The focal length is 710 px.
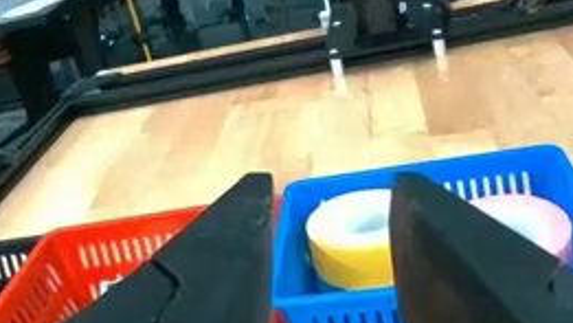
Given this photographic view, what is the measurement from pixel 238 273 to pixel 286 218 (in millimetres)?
316

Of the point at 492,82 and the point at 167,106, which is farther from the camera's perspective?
the point at 167,106

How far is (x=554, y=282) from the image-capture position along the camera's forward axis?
2.86 inches

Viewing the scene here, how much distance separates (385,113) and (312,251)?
28.4 cm

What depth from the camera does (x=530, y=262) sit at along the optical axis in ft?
0.253

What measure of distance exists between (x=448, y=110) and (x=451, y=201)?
0.524 metres

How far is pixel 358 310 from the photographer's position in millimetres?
319

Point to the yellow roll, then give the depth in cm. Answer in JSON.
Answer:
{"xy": [356, 234], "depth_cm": 36.8}

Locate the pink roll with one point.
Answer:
(519, 218)

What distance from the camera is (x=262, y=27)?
10.969 ft

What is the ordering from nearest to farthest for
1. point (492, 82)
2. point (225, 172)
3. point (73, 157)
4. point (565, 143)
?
point (565, 143)
point (225, 172)
point (492, 82)
point (73, 157)

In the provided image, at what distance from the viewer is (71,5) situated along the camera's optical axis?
2.139 m

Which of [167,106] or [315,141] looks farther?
[167,106]

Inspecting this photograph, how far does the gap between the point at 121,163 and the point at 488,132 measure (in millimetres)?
328

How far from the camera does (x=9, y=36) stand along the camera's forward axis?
228.0 cm

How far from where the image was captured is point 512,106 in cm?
58.5

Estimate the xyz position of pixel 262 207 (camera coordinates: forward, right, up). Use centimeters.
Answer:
(9.2, -0.3, -0.6)

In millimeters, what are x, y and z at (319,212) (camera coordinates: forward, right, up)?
(391, 18, -26)

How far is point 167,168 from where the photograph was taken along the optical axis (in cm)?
62.8
